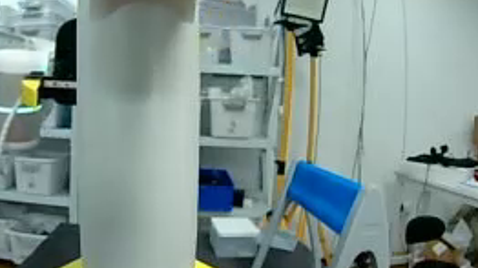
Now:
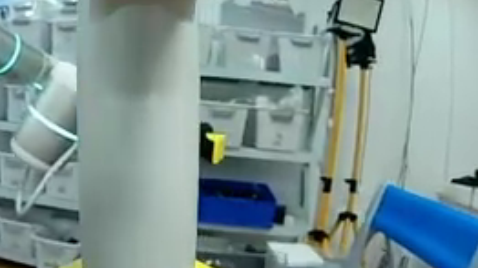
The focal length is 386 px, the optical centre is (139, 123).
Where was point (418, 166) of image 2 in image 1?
[374, 147]
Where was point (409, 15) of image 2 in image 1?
[360, 3]
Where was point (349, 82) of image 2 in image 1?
[299, 71]
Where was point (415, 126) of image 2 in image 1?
[369, 109]
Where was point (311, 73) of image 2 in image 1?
[261, 64]
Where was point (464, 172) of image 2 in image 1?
[420, 150]
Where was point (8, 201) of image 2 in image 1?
out of view
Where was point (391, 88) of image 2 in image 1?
[342, 74]
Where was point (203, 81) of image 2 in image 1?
hidden
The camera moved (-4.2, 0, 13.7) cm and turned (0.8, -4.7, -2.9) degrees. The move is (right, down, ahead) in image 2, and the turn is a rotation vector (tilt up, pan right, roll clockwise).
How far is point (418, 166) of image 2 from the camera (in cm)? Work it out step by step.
Match in image 1: (374, 147)
Lens distortion: too large to triangulate
Estimated depth ≈ 230.1 cm
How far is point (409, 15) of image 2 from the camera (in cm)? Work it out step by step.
Match in image 1: (360, 3)
Lens distortion: too large to triangulate
Estimated depth ≈ 230.6 cm
